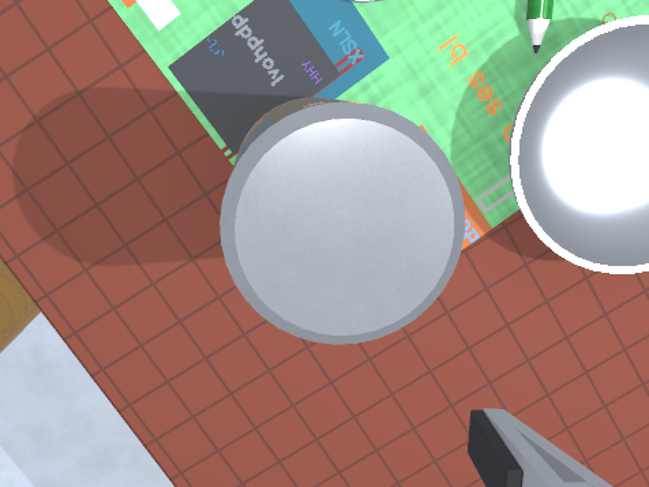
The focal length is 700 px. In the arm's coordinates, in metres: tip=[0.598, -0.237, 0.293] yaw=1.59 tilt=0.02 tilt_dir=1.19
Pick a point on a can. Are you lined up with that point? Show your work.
Can: at (340, 220)
Going straight down, the gripper lands at: (240, 214)
Offset right in the picture ≈ 0.029 m
Offset up in the picture ≈ 0.020 m
Picture right, in the arm's axes = (cos(yaw), sin(yaw)) = (cos(1.59), sin(1.59)) = (-0.019, 1.000)
Picture up, in the arm's axes = (-sin(yaw), cos(yaw)) = (-1.000, -0.019)
Move = offset right × picture right + offset up × picture up = 0.029 × (-0.019, 1.000) + 0.020 × (-1.000, -0.019) = (-0.021, 0.029) m
New position = tip + move = (0.598, -0.237) + (-0.021, 0.029) = (0.577, -0.208) m
Distance to move = √((-0.021)² + 0.029²) = 0.036 m
Lined up (within 0.02 m)? 0.036 ≥ 0.02, so no
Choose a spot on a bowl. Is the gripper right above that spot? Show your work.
Bowl: at (634, 145)
Going straight down, the gripper lands at: (240, 214)
Offset right in the picture ≈ 0.171 m
Offset up in the picture ≈ 0.033 m
Picture right, in the arm's axes = (cos(yaw), sin(yaw)) = (cos(1.59), sin(1.59)) = (-0.019, 1.000)
Picture up, in the arm's axes = (-sin(yaw), cos(yaw)) = (-1.000, -0.019)
Move = offset right × picture right + offset up × picture up = 0.171 × (-0.019, 1.000) + 0.033 × (-1.000, -0.019) = (-0.036, 0.170) m
New position = tip + move = (0.598, -0.237) + (-0.036, 0.170) = (0.562, -0.067) m
Distance to move = √((-0.036)² + 0.170²) = 0.174 m
Lined up (within 0.02 m)? 0.174 ≥ 0.02, so no
